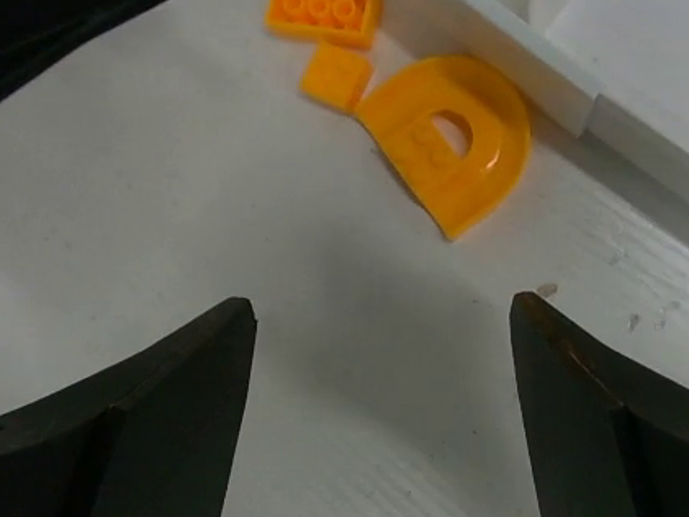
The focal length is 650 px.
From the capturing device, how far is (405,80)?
0.600 ft

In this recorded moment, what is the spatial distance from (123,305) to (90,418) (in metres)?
0.134

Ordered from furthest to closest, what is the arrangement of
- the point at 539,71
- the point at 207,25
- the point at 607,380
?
1. the point at 207,25
2. the point at 539,71
3. the point at 607,380

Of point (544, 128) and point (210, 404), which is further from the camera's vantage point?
point (544, 128)

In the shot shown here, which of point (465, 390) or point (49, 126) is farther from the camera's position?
point (49, 126)

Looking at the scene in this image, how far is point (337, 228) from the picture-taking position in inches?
7.67

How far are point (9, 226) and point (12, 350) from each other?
41 millimetres

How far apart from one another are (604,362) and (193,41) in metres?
0.167

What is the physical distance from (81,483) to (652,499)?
6.1 cm

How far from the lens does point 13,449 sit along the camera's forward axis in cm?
7.1

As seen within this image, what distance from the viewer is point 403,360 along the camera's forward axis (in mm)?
188

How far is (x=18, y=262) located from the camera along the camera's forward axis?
8.84 inches

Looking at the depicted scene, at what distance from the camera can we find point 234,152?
20.5 cm

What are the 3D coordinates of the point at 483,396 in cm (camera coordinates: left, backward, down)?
(-3.9, -18.2, 3.9)

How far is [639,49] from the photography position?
0.169 metres

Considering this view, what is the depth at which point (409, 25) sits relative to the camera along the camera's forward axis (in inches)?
7.48

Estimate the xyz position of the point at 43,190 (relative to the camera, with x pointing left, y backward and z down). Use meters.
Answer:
(0.100, -0.223, -0.023)

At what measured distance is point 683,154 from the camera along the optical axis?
13.5cm

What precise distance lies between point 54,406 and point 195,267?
11.8cm

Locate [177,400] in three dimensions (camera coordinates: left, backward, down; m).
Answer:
(0.026, -0.104, 0.022)

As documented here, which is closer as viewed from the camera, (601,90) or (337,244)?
(601,90)

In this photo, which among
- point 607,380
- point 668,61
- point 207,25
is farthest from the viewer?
point 207,25
